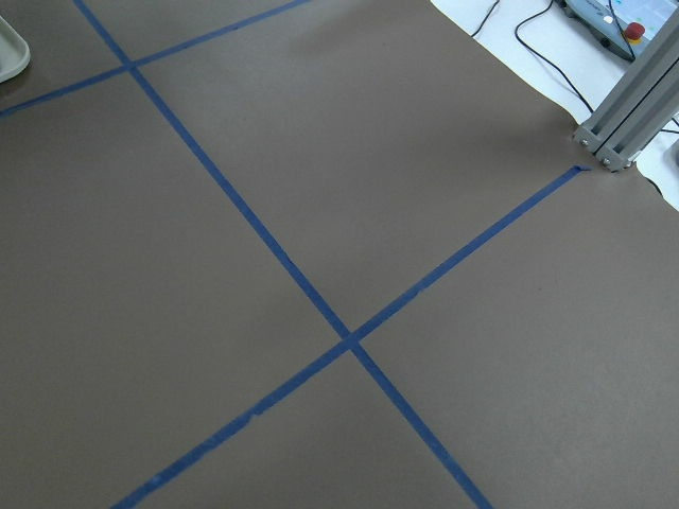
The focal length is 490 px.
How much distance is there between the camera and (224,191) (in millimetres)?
490

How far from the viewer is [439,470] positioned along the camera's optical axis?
0.390 metres

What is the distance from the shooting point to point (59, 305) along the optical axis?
41.4cm

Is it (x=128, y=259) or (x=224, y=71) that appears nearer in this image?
(x=128, y=259)

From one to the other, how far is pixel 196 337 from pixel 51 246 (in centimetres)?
15.9

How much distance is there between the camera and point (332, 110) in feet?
1.838

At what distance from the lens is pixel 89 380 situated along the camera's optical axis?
0.389m

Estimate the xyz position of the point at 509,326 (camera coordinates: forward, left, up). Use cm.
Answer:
(45.8, -15.8, -6.8)

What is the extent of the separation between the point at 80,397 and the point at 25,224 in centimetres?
17.4

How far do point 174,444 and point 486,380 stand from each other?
0.263 metres

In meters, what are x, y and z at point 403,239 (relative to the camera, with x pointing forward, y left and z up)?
(0.489, -0.063, 0.014)

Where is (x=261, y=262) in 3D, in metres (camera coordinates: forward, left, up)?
(0.458, 0.074, -0.009)

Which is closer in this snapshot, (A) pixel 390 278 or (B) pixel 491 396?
(B) pixel 491 396

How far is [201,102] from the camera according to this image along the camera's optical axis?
1.777 ft

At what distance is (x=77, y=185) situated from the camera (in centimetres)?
47.2

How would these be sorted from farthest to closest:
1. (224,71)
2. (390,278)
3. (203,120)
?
(224,71) → (203,120) → (390,278)

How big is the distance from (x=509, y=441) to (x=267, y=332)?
22.2 cm

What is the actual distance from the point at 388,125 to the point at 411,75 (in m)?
0.091

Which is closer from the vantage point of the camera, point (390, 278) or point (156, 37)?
point (390, 278)

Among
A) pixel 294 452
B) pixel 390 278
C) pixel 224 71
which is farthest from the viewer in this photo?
pixel 224 71

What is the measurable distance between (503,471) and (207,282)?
0.296 m

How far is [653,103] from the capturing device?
1.605 feet

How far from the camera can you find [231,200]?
48.6cm
